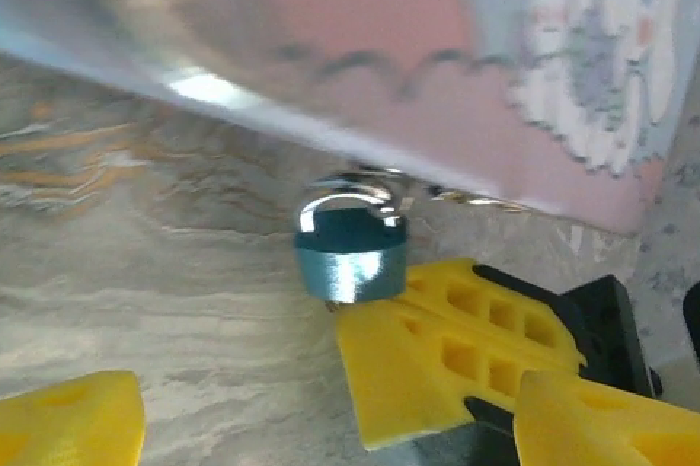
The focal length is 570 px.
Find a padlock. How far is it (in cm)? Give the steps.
Position in the image: (350, 246)
Endpoints: (350, 174), (350, 303)
Size in the image = 303 - 174 = 129 px
Actual size ≈ 2.8 cm
Distance from the camera = focal length * actual size / size in the image = 570 * 2.8 / 129 = 12.4 cm
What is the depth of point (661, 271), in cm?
55.6
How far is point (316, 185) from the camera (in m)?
0.125
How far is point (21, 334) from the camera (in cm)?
10.6
